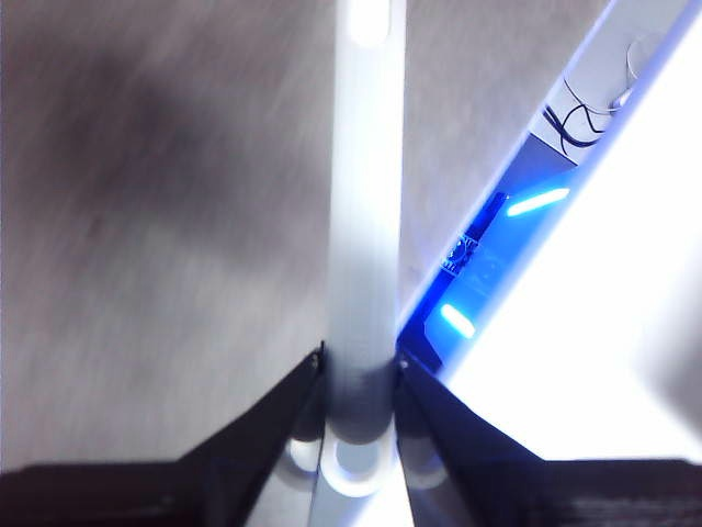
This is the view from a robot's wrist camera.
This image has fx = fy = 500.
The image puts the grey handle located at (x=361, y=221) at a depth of 11 centimeters.
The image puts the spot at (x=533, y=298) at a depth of 26 centimeters.
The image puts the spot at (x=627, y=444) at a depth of 27 centimeters.
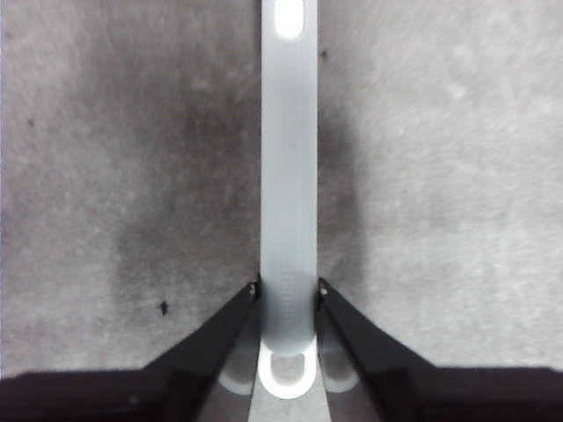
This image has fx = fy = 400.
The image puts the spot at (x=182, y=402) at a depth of 6 centimeters.
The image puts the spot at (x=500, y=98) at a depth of 19 centimeters.
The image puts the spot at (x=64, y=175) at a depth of 14 centimeters.
